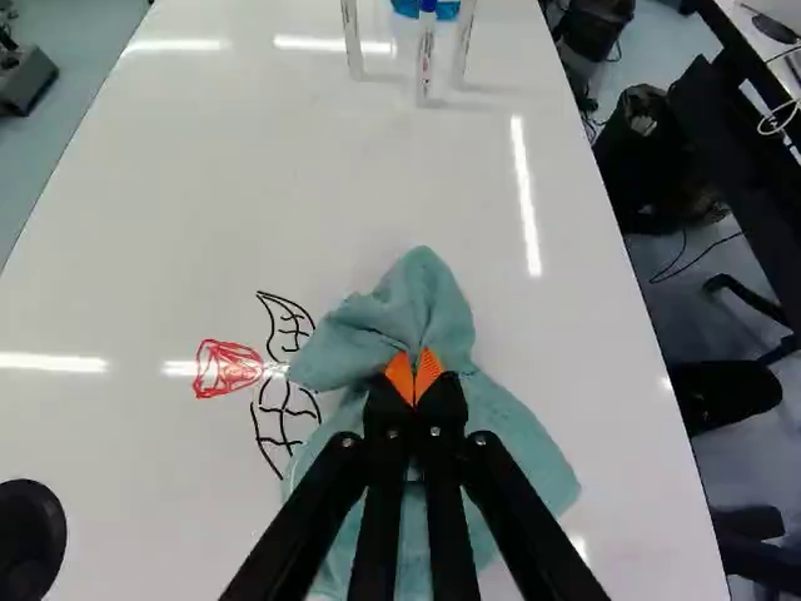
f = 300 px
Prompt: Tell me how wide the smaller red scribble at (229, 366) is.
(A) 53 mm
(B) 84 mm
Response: A

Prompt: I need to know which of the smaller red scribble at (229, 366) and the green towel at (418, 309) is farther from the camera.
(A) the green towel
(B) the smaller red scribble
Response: B

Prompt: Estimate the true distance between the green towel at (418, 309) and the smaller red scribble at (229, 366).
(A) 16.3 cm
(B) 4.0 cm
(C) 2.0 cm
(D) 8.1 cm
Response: A

